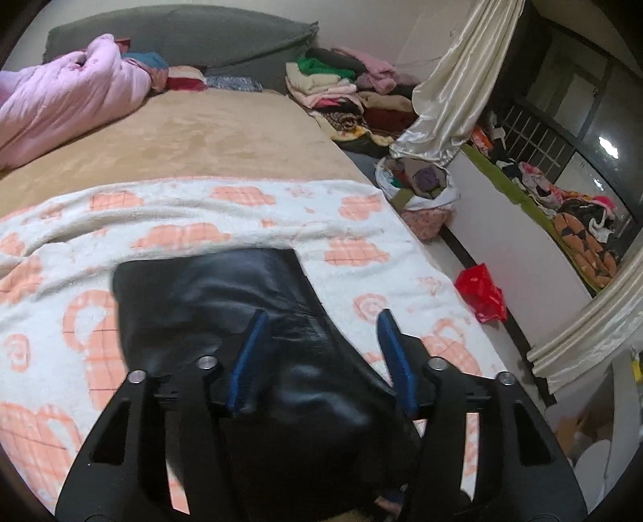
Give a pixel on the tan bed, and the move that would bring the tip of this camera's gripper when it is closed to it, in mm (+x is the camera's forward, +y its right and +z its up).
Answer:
(200, 136), offset (507, -368, 406)

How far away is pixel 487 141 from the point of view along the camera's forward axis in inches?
54.17

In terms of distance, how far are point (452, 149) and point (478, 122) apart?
1.182ft

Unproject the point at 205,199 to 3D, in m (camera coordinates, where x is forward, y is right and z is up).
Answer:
(0.433, -0.219, 0.109)

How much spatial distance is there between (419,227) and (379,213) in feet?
3.017

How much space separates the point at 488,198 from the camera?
133.5 cm

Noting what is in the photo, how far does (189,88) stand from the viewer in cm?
98.8

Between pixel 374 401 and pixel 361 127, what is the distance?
58.32 inches

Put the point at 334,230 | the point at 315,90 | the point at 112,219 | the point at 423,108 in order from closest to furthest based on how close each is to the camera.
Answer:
the point at 112,219
the point at 334,230
the point at 315,90
the point at 423,108

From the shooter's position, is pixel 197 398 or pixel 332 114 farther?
pixel 332 114

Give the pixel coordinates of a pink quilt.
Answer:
(60, 100)

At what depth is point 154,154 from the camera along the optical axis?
500mm

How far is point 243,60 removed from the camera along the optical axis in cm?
120.8

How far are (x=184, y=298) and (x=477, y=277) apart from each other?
4.715ft

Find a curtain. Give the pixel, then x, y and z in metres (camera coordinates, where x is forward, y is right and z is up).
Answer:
(454,100), at (1.208, 0.880, 1.022)

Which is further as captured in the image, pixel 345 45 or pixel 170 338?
pixel 345 45

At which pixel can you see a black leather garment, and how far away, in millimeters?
[225,304], 288 millimeters

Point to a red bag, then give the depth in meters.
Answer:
(482,297), 1.129 meters

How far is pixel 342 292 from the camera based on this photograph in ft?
1.321

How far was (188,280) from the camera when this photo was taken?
0.293 metres

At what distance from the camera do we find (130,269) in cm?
27.3

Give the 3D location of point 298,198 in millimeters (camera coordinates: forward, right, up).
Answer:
(550, -48, 130)
